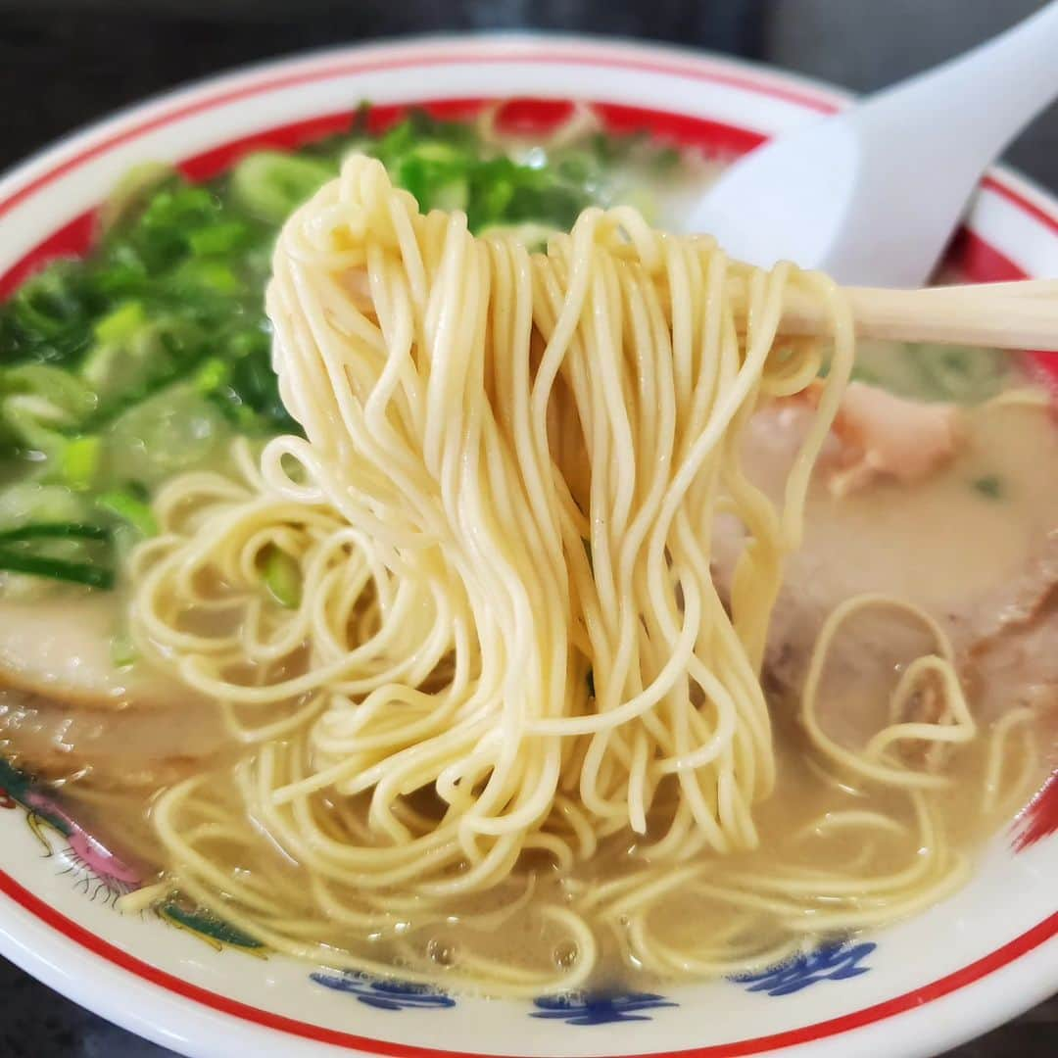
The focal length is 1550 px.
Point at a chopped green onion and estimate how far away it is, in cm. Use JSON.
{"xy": [277, 182], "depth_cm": 28.9}
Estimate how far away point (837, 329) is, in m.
0.18
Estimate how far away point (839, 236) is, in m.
0.27
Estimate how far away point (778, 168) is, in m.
0.28
